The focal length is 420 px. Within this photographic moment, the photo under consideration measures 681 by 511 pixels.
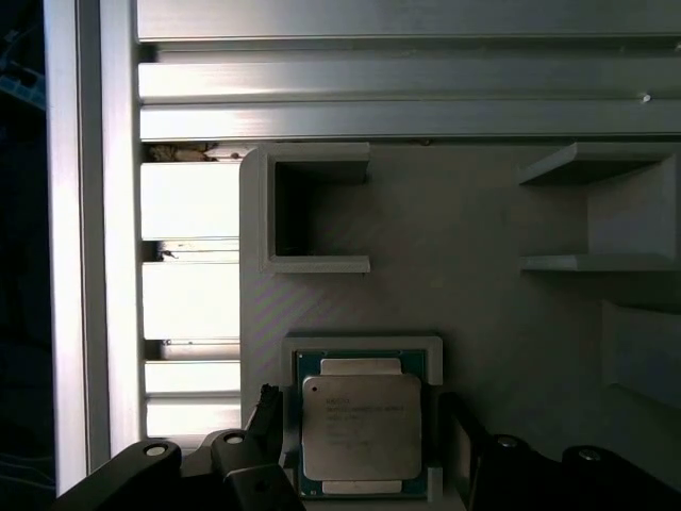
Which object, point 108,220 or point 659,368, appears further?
point 108,220

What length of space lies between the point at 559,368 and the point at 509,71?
11.9cm

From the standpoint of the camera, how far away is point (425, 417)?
151 mm

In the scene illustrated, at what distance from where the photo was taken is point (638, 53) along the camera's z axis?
167mm

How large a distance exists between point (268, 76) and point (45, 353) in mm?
1099

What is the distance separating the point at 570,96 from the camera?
0.167m

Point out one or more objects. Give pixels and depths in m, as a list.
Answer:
- cpu [361,427]: 0.147 m
- grey holder [479,309]: 0.161 m

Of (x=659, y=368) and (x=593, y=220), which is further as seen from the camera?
(x=593, y=220)

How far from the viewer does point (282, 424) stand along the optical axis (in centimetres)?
14.7

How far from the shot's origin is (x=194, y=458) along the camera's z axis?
0.104m

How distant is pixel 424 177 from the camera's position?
16.1 cm

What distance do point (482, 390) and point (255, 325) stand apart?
91 mm

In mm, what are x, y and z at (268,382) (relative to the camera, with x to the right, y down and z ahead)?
(-26, 45, 158)

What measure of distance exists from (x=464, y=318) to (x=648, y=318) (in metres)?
0.061

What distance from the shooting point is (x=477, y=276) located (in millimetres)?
161

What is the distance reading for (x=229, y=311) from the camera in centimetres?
16.9

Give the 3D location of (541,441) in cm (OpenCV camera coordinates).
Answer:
(7.9, 6.9, 16.2)
